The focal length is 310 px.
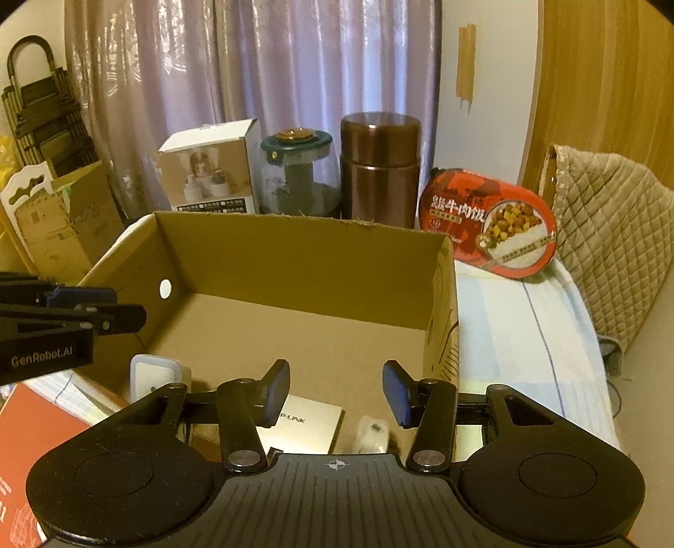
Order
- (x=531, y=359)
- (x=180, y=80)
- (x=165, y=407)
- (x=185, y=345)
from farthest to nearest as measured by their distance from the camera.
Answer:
(x=180, y=80) → (x=185, y=345) → (x=531, y=359) → (x=165, y=407)

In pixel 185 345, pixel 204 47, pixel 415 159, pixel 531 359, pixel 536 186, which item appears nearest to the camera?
pixel 531 359

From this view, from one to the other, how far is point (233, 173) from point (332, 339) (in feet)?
0.836

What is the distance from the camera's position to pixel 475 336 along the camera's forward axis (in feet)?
1.102

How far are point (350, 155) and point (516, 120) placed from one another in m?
0.328

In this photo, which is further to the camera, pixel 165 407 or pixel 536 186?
pixel 536 186

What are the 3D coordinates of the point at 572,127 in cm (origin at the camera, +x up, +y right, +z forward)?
(26.8, 38.7, 35.5)

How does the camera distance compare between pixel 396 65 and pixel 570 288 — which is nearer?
pixel 570 288

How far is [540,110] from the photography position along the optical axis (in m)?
0.356

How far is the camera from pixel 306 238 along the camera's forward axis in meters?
0.300

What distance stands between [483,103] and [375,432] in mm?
700

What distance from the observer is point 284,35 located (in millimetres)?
933

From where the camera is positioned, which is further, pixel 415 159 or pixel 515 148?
pixel 515 148

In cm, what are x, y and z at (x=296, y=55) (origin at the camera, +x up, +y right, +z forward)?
(93.7, -16.0, 99.1)

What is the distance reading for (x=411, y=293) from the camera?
31.0cm

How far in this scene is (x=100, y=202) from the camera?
883 mm

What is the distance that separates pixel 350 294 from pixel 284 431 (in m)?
0.155

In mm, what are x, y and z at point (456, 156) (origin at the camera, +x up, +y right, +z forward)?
(408, 362, 845)

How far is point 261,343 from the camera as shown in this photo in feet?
1.115

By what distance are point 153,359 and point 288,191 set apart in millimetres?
271

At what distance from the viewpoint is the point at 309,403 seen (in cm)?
28.1

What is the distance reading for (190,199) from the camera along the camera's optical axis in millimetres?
406

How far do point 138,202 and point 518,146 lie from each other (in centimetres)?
180.1
